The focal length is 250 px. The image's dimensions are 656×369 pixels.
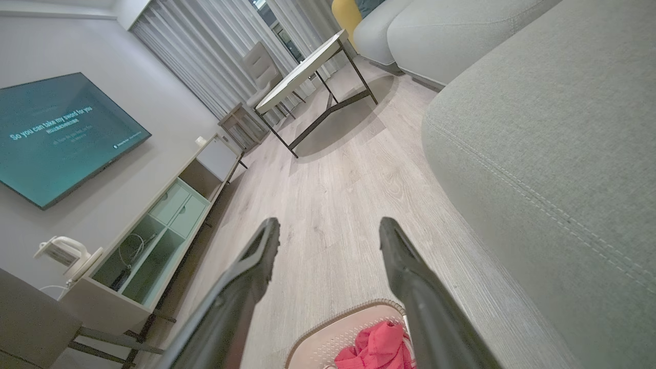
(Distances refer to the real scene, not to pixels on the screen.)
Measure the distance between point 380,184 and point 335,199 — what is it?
0.24 meters

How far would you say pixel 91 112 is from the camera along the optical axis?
2.23m

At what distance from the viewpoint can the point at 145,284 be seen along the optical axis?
155.3 centimetres

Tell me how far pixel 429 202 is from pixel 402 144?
40.9 centimetres

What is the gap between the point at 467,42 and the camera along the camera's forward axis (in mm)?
673

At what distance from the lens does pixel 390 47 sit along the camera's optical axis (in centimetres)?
148.5

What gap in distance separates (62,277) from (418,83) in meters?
2.33

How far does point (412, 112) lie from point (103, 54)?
3.58 meters

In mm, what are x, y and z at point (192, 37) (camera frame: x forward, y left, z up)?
(3556, 1905, 2076)

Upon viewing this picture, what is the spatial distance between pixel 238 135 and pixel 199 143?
1.17 m

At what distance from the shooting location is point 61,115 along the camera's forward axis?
1979mm

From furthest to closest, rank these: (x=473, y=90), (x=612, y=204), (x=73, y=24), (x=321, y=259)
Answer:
1. (x=73, y=24)
2. (x=321, y=259)
3. (x=473, y=90)
4. (x=612, y=204)

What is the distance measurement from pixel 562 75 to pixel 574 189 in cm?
15.9

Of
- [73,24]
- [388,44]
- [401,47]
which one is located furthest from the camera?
[73,24]

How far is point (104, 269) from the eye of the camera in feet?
4.81

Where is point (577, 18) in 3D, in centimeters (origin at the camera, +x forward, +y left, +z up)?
(33.0, -34.1, 22.5)

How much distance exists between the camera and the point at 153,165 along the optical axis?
2.52 metres

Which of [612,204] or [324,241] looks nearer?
[612,204]

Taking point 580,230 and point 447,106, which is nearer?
point 580,230

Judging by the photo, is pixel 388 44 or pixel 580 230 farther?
pixel 388 44

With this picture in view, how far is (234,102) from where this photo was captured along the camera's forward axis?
393.9cm

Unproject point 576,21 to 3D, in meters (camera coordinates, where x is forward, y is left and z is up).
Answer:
(0.329, -0.339, 0.221)

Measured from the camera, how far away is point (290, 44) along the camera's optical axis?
3.72m
